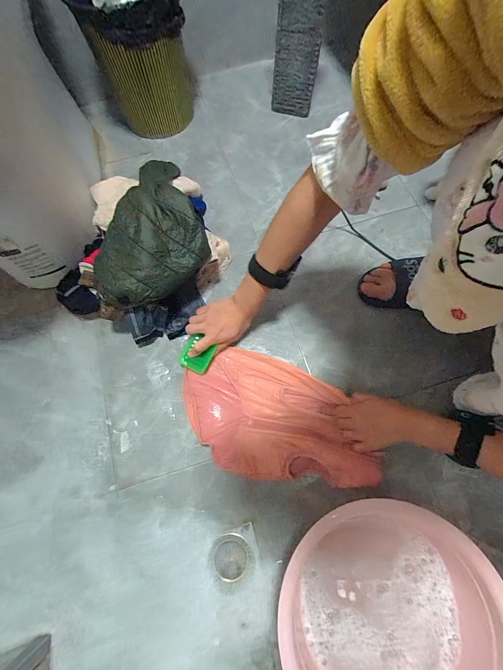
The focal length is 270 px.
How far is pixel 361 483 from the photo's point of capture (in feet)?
1.468

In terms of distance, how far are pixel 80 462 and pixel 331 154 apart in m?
0.605

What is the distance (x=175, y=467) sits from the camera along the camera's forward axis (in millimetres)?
486

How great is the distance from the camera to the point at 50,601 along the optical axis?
0.419 metres

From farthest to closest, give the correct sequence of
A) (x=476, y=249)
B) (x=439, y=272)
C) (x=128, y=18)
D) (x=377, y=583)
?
(x=128, y=18) → (x=377, y=583) → (x=439, y=272) → (x=476, y=249)

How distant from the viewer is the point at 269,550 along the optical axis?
0.442 meters

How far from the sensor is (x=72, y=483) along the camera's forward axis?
472 millimetres

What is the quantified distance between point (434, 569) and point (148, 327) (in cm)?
61.0

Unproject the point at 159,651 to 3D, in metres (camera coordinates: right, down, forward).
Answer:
(-0.135, 0.463, 0.398)

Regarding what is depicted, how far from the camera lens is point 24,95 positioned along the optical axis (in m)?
0.567

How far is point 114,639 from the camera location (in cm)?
40.4

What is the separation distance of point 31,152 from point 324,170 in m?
0.699

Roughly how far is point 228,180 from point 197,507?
0.740 m

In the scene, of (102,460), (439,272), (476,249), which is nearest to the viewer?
(476,249)

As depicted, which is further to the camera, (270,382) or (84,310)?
(84,310)

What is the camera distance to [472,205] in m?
0.156

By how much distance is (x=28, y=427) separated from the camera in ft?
1.662

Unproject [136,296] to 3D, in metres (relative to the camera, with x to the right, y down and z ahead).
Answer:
(-0.201, -0.067, 0.476)

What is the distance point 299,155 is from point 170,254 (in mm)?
490

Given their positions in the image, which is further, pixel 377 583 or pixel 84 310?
pixel 84 310

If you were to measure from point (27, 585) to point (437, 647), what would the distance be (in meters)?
0.607

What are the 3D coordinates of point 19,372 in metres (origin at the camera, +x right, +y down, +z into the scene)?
(-0.461, 0.075, 0.540)

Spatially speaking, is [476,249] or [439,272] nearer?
[476,249]
